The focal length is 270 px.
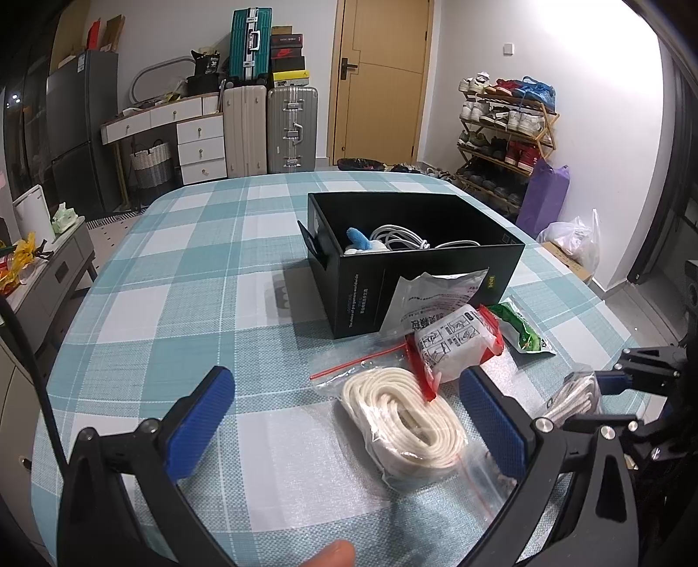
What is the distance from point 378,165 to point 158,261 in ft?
4.082

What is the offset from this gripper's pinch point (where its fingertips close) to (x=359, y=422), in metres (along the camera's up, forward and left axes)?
(-0.038, 0.005, -0.007)

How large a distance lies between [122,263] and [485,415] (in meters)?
0.395

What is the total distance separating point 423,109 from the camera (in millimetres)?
2105

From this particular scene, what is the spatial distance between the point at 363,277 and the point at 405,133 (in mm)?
2652

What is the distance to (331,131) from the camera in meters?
2.082

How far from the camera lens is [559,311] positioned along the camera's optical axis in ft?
0.810

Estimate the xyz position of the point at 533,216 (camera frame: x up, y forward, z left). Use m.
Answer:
(0.395, 1.137, -0.989)

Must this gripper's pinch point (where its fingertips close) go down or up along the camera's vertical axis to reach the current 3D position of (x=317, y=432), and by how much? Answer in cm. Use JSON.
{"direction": "down", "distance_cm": 5.0}

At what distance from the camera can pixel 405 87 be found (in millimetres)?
1938

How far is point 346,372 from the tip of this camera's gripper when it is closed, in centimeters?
5.4

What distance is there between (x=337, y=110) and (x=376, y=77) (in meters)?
0.486

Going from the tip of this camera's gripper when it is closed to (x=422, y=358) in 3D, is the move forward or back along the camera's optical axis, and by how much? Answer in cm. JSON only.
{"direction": "forward", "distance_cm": 3.6}

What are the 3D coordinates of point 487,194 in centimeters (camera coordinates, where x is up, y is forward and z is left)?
(62.5, 150.1, -91.9)

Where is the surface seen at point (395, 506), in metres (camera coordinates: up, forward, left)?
(-0.117, 0.109, -0.026)

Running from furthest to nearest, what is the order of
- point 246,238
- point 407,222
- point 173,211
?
point 173,211
point 246,238
point 407,222

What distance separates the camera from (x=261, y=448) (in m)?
0.131

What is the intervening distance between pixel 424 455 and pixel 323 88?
2.470 metres

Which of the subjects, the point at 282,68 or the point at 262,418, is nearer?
the point at 262,418

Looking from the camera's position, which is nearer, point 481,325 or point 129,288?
point 481,325

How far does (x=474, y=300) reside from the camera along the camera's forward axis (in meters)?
0.226

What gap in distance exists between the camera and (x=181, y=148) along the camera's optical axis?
1398 millimetres

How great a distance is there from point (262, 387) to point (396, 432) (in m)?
0.091

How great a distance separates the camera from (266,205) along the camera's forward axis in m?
0.400

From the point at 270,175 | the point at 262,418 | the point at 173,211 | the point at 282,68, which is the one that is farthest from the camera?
the point at 282,68

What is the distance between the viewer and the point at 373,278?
0.174 meters

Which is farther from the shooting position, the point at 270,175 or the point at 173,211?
the point at 270,175
